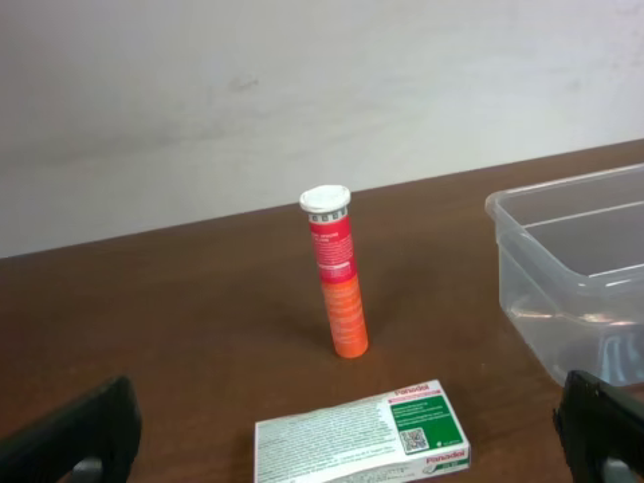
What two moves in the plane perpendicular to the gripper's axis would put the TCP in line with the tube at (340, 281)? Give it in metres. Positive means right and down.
(-0.009, 0.090)
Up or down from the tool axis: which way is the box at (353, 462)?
down
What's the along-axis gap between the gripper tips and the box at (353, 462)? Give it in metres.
0.091
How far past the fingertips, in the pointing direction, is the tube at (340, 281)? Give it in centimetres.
19.7
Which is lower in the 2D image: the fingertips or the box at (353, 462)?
the box at (353, 462)
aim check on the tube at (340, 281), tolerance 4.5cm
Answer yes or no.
no
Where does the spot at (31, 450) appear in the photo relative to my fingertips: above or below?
below
